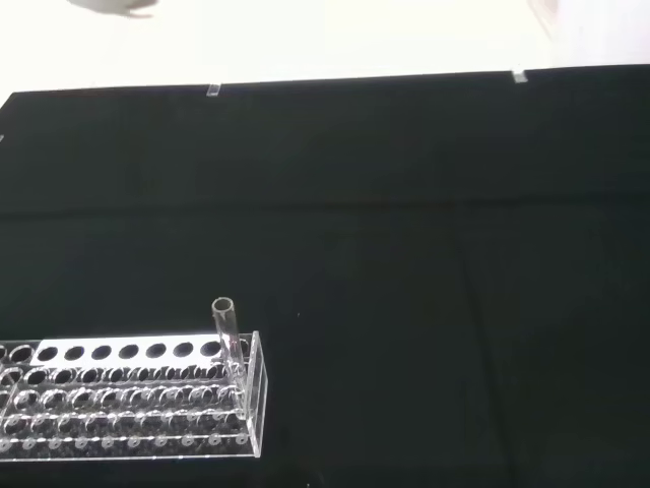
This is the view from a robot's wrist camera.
### Depth to the point at (630, 429), please.
[A] 248 mm [B] 542 mm [C] 113 mm [D] 1184 mm
[B]

### Roughly how far is the point at (375, 37) from the point at (630, 429) in the actual scene?
[A] 872 mm [B] 424 mm
[A]

### Can you tell me whether the point at (375, 37) or the point at (533, 316) is closer to the camera?
[A] the point at (533, 316) [B] the point at (375, 37)
[A]

### What's the camera's distance to the point at (26, 64)?
[A] 2419 mm [B] 1143 mm [C] 1663 mm
[B]

### If you measured straight from the point at (134, 293) to the point at (26, 64) with a ruler, what would you get?
[A] 1350 mm [B] 346 mm [C] 2668 mm [D] 683 mm
[D]

